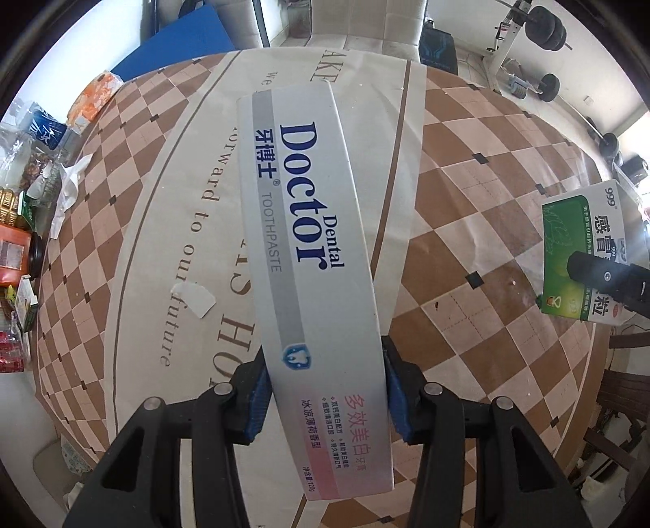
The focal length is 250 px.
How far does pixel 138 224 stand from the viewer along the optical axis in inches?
9.07

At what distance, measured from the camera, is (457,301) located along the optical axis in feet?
0.665

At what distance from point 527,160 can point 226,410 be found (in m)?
0.382

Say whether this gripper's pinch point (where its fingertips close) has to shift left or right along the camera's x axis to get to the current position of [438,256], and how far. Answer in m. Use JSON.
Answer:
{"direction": "right", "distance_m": 0.100}

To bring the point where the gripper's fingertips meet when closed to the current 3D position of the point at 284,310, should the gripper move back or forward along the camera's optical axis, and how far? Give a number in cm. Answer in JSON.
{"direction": "back", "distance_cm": 3.7}

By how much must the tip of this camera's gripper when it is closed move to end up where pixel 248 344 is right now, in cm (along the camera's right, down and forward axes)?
(-6.9, 2.6, 7.6)

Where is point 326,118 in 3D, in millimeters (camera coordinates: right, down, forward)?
(0, -71, 97)

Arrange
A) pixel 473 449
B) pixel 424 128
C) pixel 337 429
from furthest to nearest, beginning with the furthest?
pixel 424 128
pixel 473 449
pixel 337 429

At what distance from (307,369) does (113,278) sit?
0.291 metres

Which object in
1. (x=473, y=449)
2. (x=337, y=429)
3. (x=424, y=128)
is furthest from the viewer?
(x=424, y=128)

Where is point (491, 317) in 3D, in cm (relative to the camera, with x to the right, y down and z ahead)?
(15.7, 3.9, 19.9)

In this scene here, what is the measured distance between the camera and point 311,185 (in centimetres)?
9.6

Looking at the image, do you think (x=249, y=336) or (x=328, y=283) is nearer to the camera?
(x=328, y=283)

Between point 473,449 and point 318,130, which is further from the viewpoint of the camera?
point 473,449

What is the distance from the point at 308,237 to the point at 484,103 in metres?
0.350

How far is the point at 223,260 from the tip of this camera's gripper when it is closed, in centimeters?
13.9

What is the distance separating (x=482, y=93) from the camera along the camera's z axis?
0.774 feet

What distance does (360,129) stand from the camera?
9.06 inches

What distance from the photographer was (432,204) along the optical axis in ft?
0.707

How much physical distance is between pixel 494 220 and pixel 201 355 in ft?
1.049

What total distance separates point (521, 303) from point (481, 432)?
0.202 meters

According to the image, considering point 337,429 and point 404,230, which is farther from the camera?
point 404,230

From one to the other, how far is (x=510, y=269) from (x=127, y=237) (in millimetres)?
433

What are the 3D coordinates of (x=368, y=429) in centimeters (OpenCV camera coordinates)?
(1.7, 6.5, 9.1)

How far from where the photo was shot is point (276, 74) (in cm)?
25.0

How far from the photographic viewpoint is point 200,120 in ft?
0.807

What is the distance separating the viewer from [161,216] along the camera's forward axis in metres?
0.229
